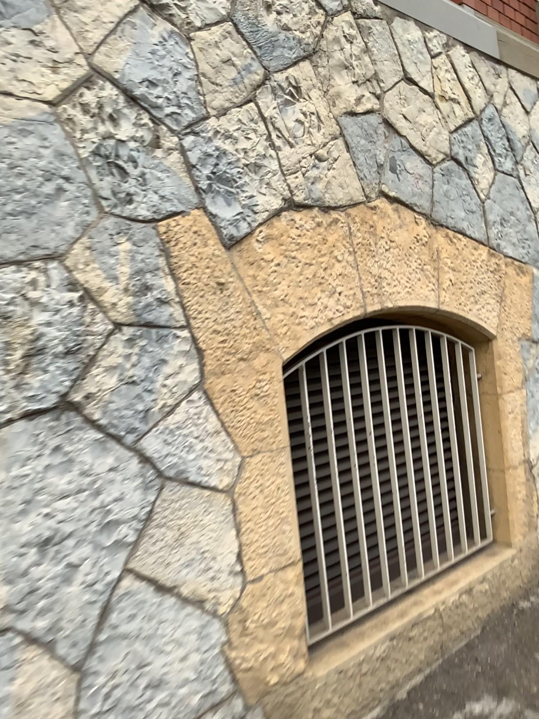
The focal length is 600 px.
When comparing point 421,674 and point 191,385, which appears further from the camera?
point 421,674

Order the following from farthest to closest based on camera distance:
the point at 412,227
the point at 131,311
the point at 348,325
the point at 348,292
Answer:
the point at 412,227 > the point at 348,325 > the point at 348,292 > the point at 131,311

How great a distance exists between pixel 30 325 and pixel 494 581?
2236 millimetres

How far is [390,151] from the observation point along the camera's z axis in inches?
91.3

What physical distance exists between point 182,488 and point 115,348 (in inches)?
16.4

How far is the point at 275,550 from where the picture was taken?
179 centimetres

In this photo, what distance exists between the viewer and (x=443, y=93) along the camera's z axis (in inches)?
102

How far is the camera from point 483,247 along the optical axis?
2.70 meters

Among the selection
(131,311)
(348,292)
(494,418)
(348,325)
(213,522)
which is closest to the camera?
(131,311)

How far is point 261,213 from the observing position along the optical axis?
1844 millimetres

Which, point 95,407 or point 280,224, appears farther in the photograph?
point 280,224

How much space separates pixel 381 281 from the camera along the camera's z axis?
2.21 m

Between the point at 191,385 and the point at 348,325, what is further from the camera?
the point at 348,325

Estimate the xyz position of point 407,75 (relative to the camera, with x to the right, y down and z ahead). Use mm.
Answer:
(559, -1111, 2402)

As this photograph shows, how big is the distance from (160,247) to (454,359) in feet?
4.99

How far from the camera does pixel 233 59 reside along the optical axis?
1.80 meters

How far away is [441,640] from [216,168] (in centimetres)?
195

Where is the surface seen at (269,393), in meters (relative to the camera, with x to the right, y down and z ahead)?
(0.00, 0.13, 1.80)

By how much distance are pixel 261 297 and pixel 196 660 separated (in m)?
1.02

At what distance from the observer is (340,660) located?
6.48ft

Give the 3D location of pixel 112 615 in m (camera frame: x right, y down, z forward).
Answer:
(-0.37, 0.63, 1.42)

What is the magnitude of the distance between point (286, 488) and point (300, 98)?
4.20 ft

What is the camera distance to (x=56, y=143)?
1.41 meters
